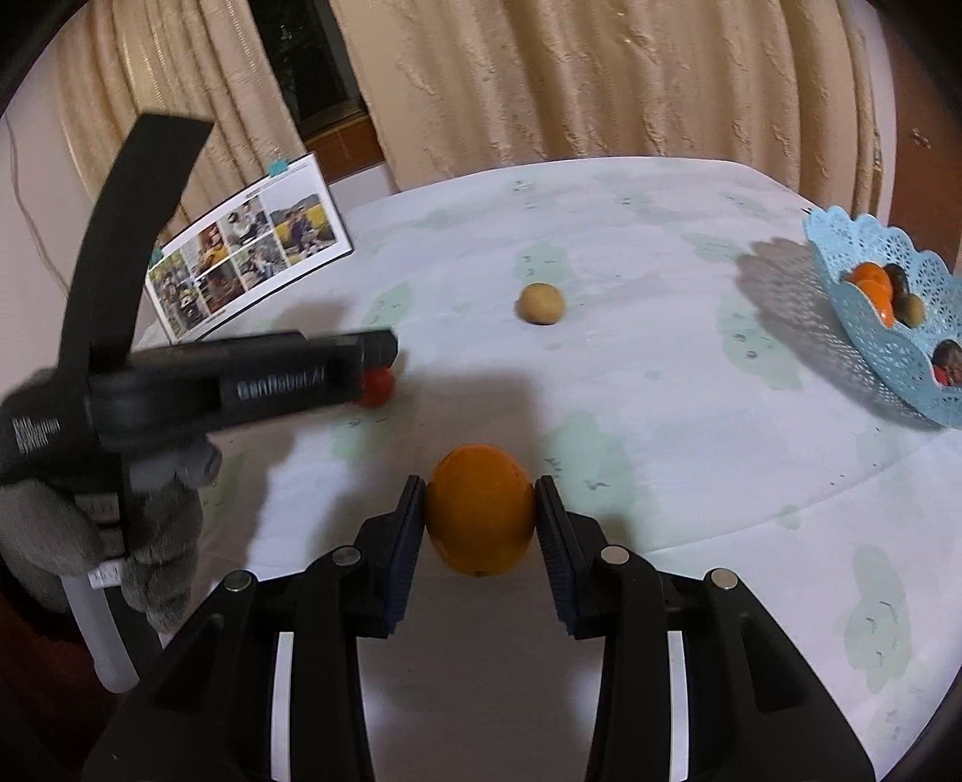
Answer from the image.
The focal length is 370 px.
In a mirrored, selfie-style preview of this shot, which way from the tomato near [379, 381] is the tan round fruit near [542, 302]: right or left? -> left
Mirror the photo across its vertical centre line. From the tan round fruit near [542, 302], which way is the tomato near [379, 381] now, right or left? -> right
